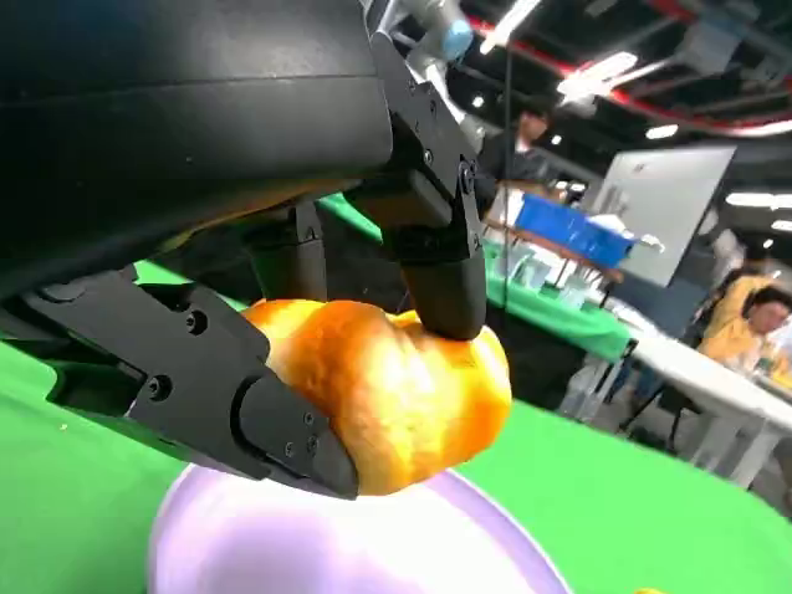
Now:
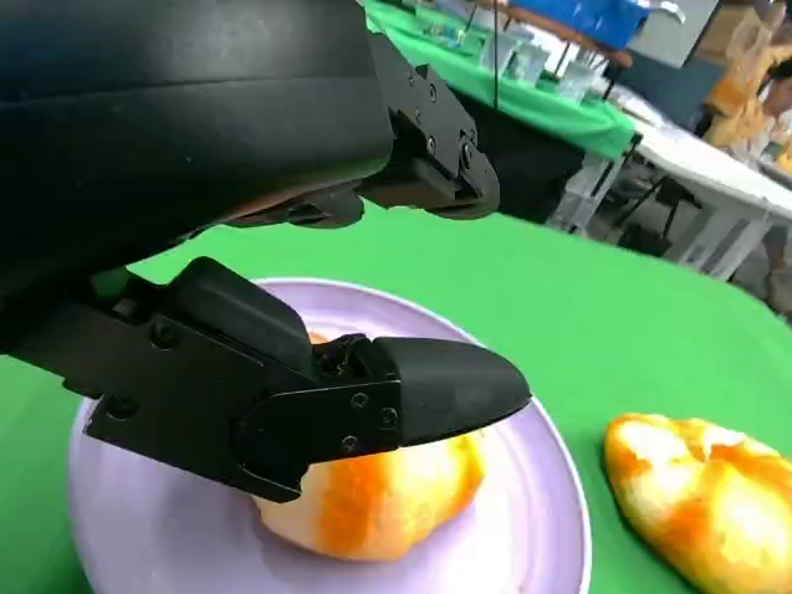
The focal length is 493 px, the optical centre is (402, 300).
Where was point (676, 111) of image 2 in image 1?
[668, 323]
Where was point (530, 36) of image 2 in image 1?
[533, 253]
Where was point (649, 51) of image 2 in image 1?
[637, 271]
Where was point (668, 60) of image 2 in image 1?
[654, 280]
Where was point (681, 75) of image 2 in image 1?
[668, 293]
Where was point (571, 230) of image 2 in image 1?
[578, 422]
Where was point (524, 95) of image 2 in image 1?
[528, 298]
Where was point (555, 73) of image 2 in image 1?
[556, 284]
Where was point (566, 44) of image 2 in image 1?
[565, 261]
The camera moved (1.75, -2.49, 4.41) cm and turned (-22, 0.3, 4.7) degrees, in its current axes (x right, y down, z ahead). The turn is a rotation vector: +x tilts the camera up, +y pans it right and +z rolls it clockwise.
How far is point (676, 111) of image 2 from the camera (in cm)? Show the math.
Match in image 1: (668, 323)
Lens distortion: small
Corrected for the turn = (668, 323) rotated by (22, -0.3, -4.7) degrees = (675, 103)
Disparity in y = 103 - 111 = -8 px, too small to triangulate
Depth by eye ≈ 147.9 cm
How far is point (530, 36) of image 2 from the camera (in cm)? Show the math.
Match in image 1: (533, 253)
Lens distortion: small
Corrected for the turn = (533, 253) rotated by (22, -0.3, -4.7) degrees = (533, 32)
Disparity in y = 32 - 36 = -4 px, too small to triangulate
Depth by eye ≈ 83.4 cm
